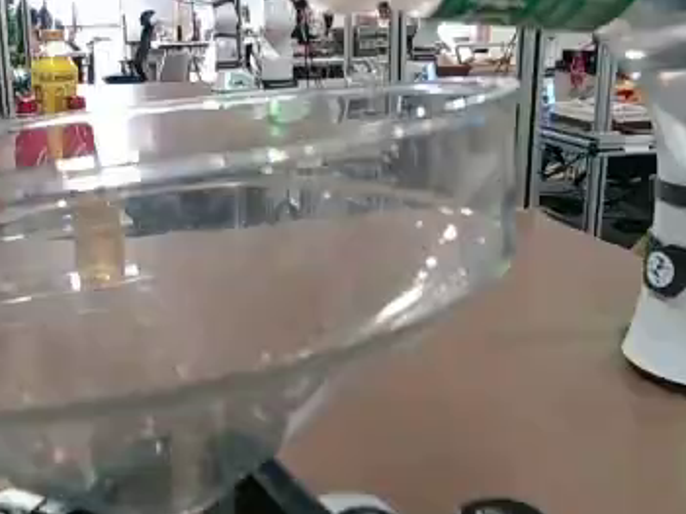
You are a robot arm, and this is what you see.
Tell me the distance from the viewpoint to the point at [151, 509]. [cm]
11 centimetres.
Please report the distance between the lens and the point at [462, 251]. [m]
0.12 metres.
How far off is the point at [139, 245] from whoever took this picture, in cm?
9 centimetres.
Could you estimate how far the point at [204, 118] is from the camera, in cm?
22 centimetres.
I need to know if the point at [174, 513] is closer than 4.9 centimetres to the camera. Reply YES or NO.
NO.
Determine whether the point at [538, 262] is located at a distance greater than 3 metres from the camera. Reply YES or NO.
NO.
